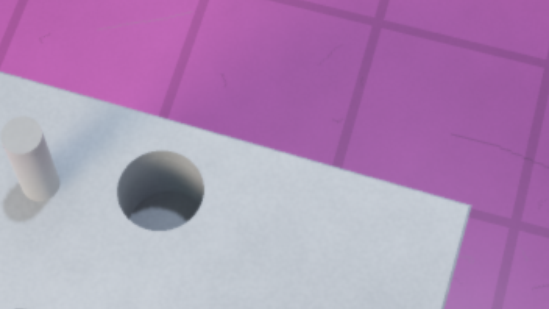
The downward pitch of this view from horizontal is 66°.
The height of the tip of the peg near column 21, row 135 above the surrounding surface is 20 mm.
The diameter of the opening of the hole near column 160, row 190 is 15 mm.
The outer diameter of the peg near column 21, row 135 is 7 mm.
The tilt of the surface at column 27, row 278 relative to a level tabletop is 0°.
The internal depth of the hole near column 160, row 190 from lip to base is 19 mm.
